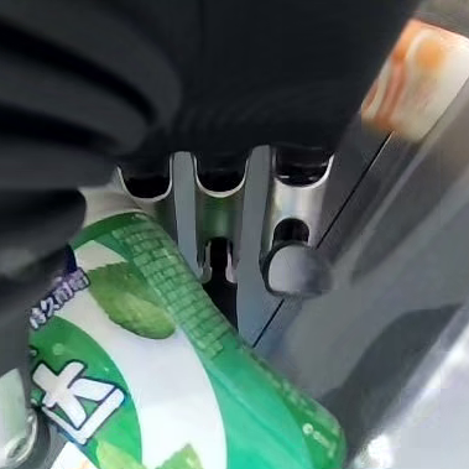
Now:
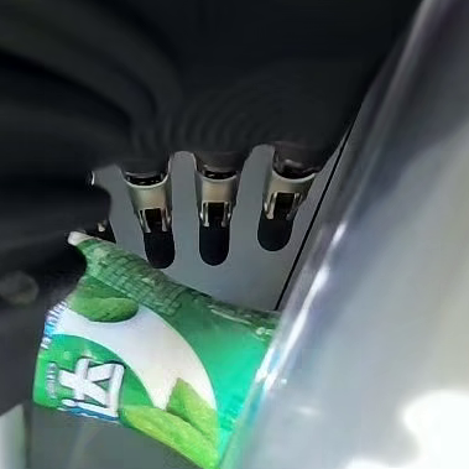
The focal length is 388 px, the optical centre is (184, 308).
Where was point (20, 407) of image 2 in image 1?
on the gripper
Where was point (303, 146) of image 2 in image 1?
on the gripper
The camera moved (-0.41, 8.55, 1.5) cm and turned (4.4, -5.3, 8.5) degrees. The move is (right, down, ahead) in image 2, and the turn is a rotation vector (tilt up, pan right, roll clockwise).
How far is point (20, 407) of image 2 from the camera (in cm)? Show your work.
Same point in image 1: it moves with the camera, so can't triangulate
Estimated depth ≈ 7.6 cm
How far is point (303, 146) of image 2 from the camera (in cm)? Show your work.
Same point in image 1: it moves with the camera, so can't triangulate
Estimated depth ≈ 7.9 cm
